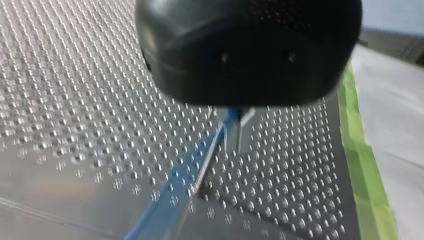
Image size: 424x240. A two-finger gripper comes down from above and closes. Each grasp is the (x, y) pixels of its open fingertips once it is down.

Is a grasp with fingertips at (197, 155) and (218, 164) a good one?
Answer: Yes

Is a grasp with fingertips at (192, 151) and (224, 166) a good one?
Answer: Yes

